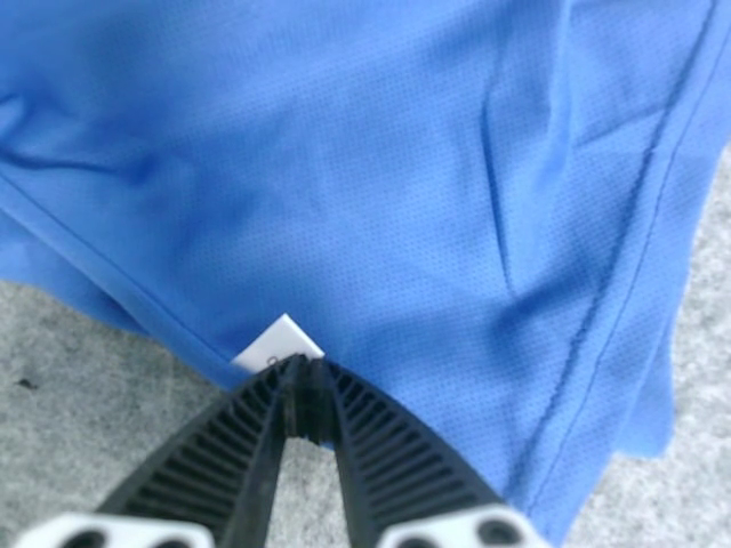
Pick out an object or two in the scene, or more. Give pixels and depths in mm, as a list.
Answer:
- white label (280, 343): 138 mm

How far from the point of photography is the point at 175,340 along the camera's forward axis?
13.9 cm

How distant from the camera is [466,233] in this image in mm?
142

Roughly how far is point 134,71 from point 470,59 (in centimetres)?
9.4

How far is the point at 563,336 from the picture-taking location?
5.45 inches

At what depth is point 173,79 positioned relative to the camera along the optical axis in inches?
5.71

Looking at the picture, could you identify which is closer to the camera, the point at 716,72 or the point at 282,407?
the point at 282,407

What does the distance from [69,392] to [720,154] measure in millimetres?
195

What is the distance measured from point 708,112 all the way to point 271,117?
0.404 ft

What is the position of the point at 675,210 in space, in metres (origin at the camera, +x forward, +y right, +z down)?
(0.144, 0.088, -0.016)

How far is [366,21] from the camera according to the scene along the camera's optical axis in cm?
14.3

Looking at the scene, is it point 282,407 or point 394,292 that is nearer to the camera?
point 282,407

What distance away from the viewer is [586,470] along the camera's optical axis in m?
0.14

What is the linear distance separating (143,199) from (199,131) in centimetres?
2.4

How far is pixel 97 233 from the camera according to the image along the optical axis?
0.14m

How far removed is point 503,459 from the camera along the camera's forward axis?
0.440ft

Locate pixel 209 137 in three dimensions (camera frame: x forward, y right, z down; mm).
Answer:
(145, -42, -37)
